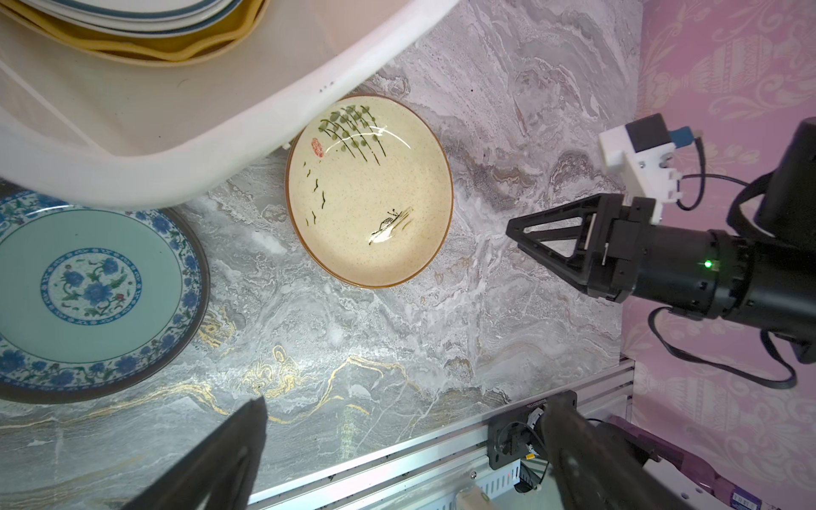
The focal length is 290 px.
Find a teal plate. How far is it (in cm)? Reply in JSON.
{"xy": [106, 275], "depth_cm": 21.7}
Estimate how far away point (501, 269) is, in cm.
41.5
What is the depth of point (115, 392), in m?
0.211
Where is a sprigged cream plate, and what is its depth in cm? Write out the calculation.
Location: (369, 183)
Edges: (303, 243), (438, 142)
Apparent size = sqrt((438 - 303)^2 + (243 - 142)^2) = 169 px
Real size: about 17.6 cm
Depth = focal length * real size / apparent size = 290 * 17.6 / 169 = 30.2 cm
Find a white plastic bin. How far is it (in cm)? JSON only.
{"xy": [117, 135], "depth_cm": 21.8}
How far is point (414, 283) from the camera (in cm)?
34.9
